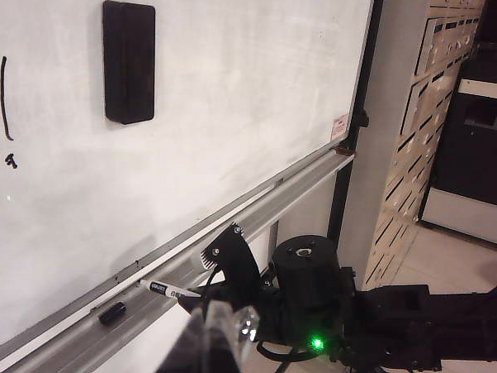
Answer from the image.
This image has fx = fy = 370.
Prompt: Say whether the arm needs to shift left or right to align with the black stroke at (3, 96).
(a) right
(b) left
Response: b

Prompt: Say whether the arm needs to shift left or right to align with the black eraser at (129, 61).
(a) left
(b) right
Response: a

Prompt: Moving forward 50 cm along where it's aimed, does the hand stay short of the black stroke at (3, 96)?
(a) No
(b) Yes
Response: a

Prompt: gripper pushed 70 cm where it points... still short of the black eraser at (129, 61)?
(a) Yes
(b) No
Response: b

